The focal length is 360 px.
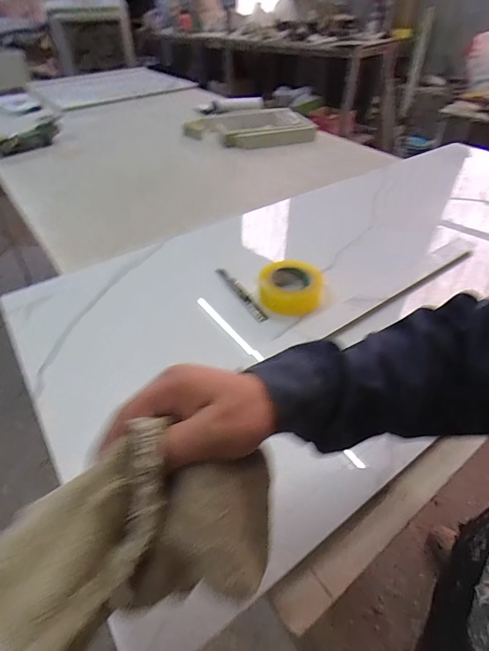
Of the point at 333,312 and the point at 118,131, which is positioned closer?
the point at 333,312

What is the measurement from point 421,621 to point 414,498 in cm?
97.2

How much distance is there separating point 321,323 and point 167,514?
48.9cm

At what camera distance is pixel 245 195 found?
4.836 feet

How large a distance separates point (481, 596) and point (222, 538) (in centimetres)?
40.1

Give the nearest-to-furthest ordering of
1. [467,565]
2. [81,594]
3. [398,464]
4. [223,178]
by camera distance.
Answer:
[81,594], [398,464], [467,565], [223,178]

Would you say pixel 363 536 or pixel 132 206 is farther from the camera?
pixel 132 206

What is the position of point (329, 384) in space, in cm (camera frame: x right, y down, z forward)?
(6.6, 4.6, 27.7)

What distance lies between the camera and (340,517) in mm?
431

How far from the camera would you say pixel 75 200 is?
970 millimetres

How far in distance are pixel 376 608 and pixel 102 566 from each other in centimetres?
122.9

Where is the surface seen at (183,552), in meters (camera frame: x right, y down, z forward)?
(-0.037, 0.139, 0.217)

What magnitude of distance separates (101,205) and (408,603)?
149.7 cm

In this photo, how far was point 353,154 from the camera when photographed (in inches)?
56.70

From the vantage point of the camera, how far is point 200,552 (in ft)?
0.715

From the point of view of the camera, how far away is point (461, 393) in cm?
29.6

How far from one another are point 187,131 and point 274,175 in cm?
42.5

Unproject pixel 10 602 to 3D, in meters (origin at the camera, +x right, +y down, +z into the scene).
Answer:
(-0.121, 0.143, 0.183)

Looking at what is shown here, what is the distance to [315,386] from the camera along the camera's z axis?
0.277 metres

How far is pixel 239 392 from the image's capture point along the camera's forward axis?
0.830 ft

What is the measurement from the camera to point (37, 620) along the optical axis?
18.1 centimetres

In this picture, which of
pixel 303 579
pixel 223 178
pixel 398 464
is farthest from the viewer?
pixel 223 178

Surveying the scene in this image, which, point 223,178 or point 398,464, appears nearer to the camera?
point 398,464
